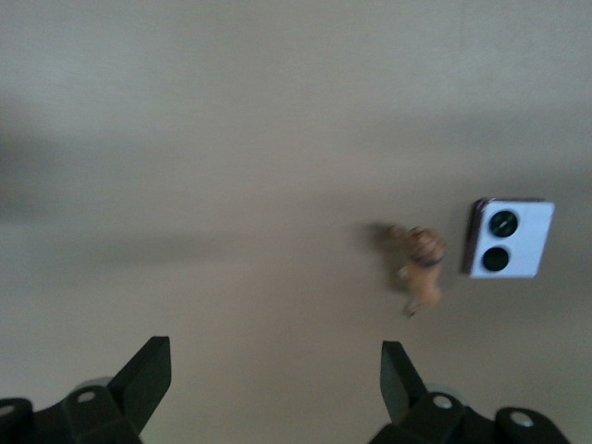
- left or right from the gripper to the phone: Right
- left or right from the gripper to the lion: Right
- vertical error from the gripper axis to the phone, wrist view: Up: 3.2 cm
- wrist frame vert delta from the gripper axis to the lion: Up: 1.4 cm
